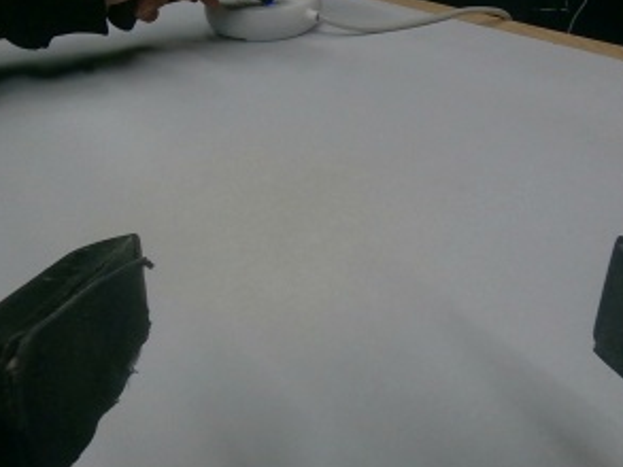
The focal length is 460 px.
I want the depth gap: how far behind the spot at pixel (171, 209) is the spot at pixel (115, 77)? 14 cm
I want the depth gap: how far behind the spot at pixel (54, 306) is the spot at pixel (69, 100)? 29 cm
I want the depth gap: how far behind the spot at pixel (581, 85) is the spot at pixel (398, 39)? 9 cm
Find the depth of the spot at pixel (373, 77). 37 cm
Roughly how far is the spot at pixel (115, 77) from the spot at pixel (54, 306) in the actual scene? 37 cm
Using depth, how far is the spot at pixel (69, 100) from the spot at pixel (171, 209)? 18 cm
